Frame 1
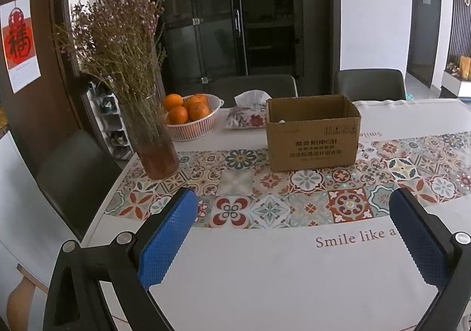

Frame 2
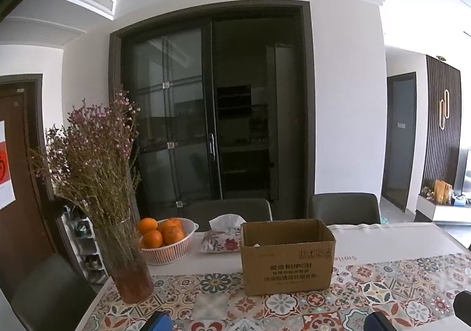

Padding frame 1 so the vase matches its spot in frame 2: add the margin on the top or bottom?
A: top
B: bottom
A
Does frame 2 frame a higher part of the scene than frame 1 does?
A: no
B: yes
B
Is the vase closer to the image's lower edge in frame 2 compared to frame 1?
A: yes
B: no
A
